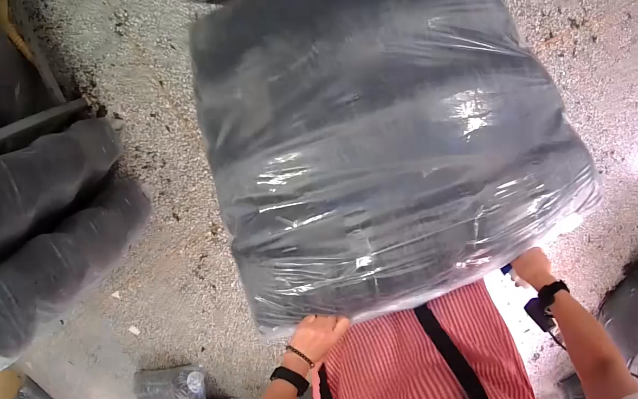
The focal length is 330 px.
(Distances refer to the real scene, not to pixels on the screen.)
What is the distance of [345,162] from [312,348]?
1.083 ft

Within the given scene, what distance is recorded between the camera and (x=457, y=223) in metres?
0.508

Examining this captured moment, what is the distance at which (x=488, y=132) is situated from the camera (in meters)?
0.523

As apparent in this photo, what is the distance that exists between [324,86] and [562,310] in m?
0.559

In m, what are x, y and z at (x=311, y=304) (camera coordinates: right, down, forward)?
(-0.014, 0.182, 0.562)

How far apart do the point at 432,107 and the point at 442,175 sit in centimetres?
12.4

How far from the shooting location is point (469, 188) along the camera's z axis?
0.514 meters

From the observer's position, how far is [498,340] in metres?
0.514

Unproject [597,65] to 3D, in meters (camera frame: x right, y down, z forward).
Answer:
(1.083, -0.532, 0.883)

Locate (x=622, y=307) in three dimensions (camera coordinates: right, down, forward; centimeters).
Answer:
(196.6, 72.9, 140.0)

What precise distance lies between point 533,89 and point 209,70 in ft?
2.209

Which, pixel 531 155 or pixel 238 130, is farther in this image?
pixel 238 130

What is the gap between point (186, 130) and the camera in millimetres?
1015

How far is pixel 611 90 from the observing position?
3.031ft

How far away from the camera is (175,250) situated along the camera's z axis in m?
1.213

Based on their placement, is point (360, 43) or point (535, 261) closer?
point (535, 261)

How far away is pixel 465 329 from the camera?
0.541 m

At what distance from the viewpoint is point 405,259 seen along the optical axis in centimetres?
52.7

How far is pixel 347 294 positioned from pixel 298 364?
0.149 m

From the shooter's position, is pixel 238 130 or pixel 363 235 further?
pixel 238 130

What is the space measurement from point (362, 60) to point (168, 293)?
122.9 cm
